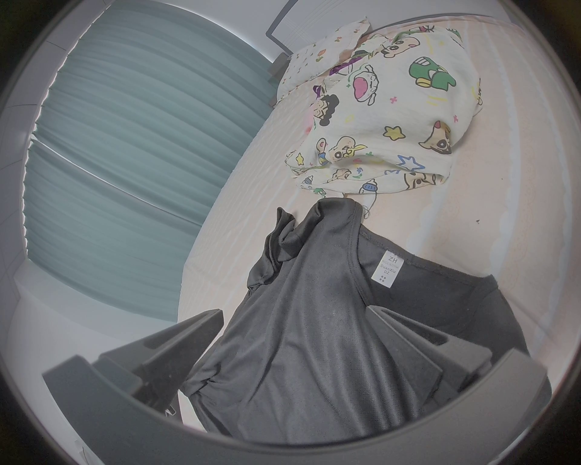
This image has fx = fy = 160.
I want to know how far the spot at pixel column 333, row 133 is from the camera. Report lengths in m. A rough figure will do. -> Roughly 0.18 meters.
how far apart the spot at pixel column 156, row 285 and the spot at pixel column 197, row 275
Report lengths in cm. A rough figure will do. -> That's roughly 144 centimeters.
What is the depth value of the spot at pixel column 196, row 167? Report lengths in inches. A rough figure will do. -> Looks like 47 inches.
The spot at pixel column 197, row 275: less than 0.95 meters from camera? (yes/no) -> Yes
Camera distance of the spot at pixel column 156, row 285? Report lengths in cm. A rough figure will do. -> Roughly 147 centimeters.
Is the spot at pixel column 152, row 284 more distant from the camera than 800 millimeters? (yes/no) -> Yes
